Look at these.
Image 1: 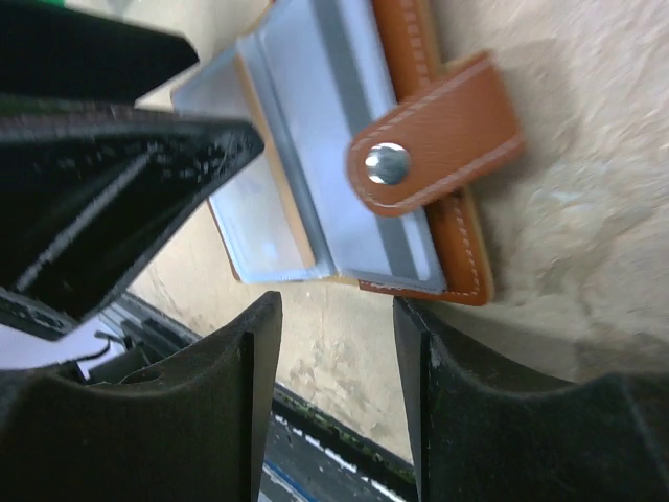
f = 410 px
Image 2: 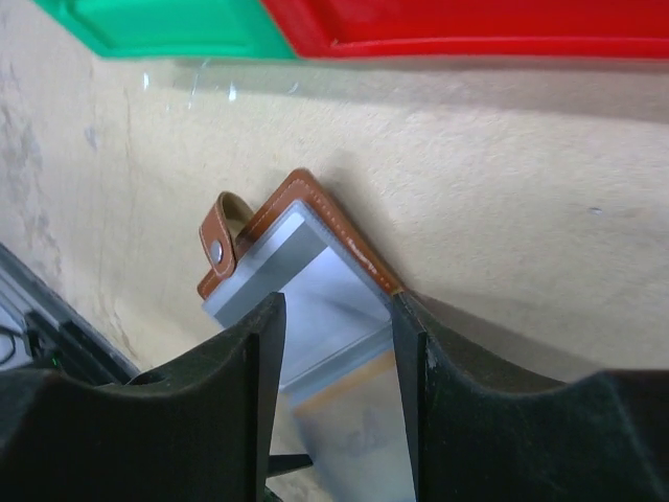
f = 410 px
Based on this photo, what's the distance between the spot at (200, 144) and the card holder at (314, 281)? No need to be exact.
Best guess: 10 cm.

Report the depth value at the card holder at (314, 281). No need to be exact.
Roughly 16 cm.

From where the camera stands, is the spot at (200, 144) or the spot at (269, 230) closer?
Should be the spot at (269, 230).

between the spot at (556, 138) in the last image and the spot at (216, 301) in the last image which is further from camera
That would be the spot at (216, 301) in the last image.

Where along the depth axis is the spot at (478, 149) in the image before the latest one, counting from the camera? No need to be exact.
About 8 cm.

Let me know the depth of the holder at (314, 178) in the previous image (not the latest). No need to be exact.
Maybe 14 cm.

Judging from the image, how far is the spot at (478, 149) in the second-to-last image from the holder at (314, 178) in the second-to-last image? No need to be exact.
Roughly 7 cm.

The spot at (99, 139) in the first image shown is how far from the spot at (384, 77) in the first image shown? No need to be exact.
7 cm

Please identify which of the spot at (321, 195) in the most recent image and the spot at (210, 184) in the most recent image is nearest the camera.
Going with the spot at (321, 195) in the most recent image.

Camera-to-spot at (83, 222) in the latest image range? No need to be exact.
Around 32 cm.

